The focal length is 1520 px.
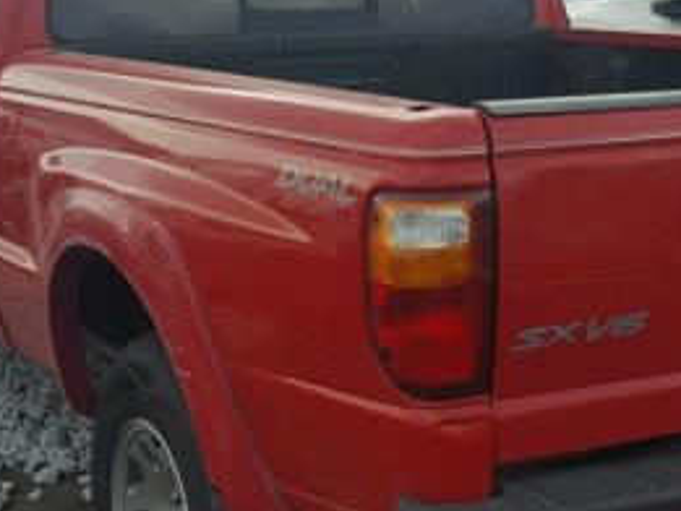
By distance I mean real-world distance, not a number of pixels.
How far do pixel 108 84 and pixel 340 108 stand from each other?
98 cm

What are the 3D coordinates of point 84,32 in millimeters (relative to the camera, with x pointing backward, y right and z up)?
(-4152, -684, 601)

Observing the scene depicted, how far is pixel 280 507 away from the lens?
2817 mm

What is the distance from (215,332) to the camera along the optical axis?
2835mm

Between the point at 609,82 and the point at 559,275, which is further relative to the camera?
the point at 609,82

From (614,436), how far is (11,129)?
2007 mm

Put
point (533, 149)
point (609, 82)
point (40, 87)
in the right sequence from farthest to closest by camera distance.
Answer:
point (609, 82) → point (40, 87) → point (533, 149)

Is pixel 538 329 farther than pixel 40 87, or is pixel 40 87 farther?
pixel 40 87

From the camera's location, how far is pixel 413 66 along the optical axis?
15.2ft

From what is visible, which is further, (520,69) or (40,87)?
(520,69)

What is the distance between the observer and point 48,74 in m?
3.74

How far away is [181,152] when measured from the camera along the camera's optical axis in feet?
9.74

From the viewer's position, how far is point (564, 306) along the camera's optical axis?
7.93 ft

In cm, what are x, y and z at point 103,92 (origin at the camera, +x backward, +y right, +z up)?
(-337, -51, 36)

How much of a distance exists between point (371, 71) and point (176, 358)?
6.00 feet

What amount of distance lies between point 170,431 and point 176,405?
57mm

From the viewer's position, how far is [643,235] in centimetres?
244

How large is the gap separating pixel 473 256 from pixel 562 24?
2.67m

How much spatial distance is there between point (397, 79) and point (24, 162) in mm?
1273

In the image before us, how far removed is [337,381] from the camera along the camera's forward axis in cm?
254

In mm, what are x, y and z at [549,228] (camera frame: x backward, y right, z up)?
(-2376, 329, 43)

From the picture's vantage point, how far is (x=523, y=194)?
235 centimetres

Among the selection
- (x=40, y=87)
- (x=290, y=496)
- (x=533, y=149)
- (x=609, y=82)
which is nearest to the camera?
(x=533, y=149)
